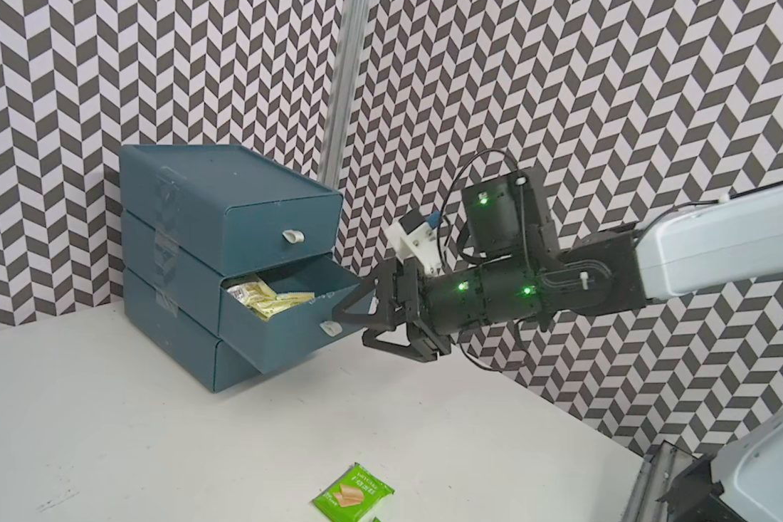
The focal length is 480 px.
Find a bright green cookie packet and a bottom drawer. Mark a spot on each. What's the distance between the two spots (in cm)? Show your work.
Bright green cookie packet: pixel (354, 494), depth ≈ 49.7 cm
Bottom drawer: pixel (206, 358), depth ≈ 57.8 cm
Difference in the image plane ≈ 21.5 cm
Depth difference = 57.8 - 49.7 = 8.1 cm
Straight-line distance = √(difference in the image plane² + depth difference²) = √(21.5² + 8.1²) = 23.0 cm
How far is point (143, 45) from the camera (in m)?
0.612
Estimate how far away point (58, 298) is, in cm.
65.6
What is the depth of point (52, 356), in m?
0.583
